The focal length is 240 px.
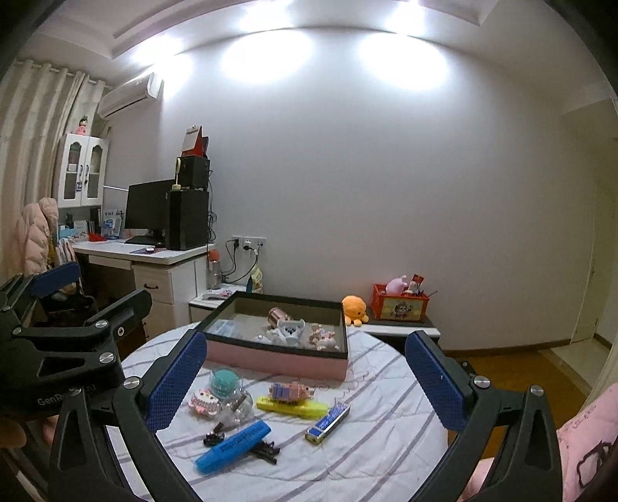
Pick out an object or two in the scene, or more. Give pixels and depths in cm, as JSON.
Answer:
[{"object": "round table", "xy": [386, 444], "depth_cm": 22.5}, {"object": "small blue case", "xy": [328, 421], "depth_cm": 26.3}]

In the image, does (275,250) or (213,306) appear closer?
(213,306)

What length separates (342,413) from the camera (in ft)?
0.91

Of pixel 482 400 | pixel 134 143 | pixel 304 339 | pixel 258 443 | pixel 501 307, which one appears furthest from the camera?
pixel 134 143

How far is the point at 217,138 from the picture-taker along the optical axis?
1449mm

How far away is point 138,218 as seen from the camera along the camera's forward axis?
57.63 inches

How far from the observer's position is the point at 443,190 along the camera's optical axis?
1.33 m

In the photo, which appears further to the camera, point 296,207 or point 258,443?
point 296,207

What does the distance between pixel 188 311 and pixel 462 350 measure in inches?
79.08

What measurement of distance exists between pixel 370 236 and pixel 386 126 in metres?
0.75

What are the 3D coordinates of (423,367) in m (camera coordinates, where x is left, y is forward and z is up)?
(-0.051, 0.085, -0.044)

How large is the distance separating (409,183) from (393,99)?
61.5cm

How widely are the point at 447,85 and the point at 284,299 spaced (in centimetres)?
188.4

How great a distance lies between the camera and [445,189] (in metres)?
1.33

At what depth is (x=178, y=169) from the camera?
122.1 centimetres

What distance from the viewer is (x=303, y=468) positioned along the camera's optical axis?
0.19 m

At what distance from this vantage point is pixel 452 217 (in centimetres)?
135.6

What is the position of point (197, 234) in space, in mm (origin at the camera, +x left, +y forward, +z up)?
(676, 1396, 190)
